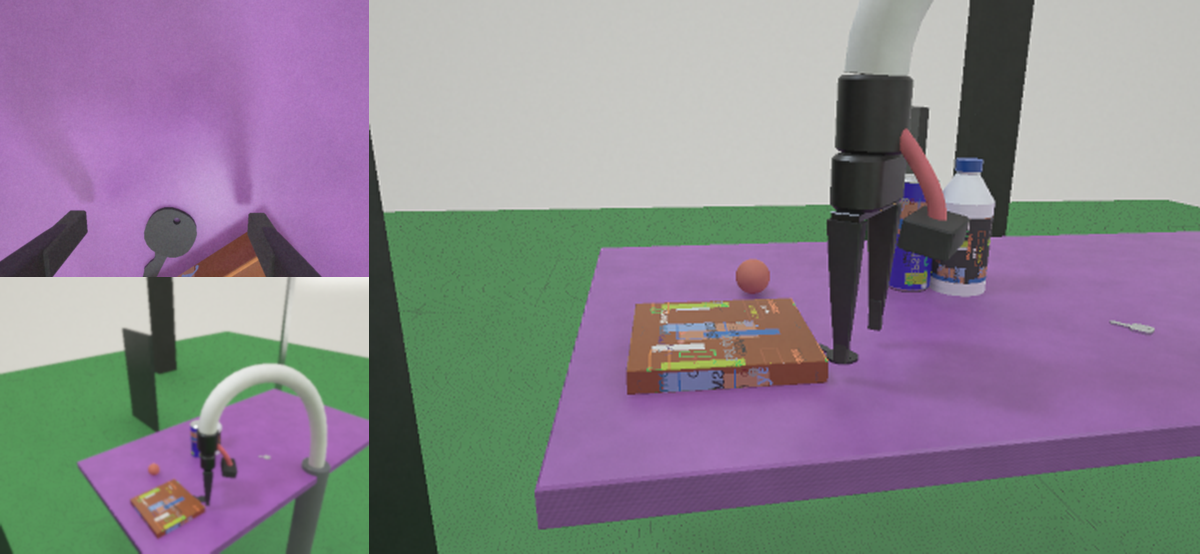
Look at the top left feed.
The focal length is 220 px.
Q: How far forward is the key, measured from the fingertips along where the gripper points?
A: 1.4 cm
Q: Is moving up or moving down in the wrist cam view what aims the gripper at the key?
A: Down
